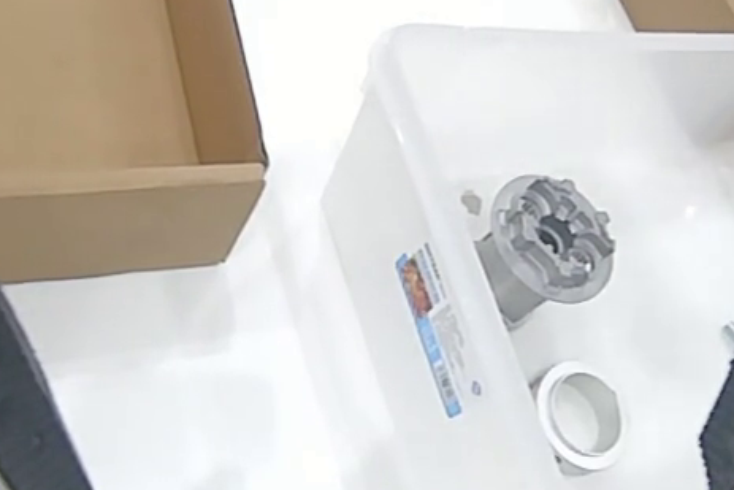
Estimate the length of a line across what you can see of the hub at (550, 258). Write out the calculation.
Real size ≈ 5.6 cm
Edge pixels: (520, 176), (567, 304)
Size in the image = √((567 − 520)² + (304 − 176)²) = 136 px
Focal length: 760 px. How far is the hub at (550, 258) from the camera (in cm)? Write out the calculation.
Distance = focal length × real size ÷ size in the image = 760 × 5.6 ÷ 136 = 31.3 cm
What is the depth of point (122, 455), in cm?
27.0
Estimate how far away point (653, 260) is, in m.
0.410
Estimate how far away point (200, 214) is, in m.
0.264
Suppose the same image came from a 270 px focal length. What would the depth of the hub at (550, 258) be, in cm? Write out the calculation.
Distance = focal length × real size ÷ size in the image = 270 × 5.6 ÷ 136 = 11.1 cm
